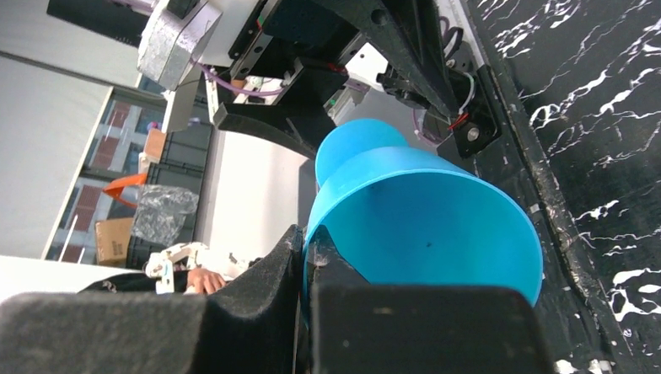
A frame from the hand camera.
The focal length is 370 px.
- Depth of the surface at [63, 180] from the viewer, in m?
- 2.530 m
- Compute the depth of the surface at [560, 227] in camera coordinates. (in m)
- 0.394 m
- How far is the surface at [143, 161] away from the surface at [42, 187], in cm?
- 80.4 cm
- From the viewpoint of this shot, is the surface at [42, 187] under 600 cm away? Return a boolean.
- true
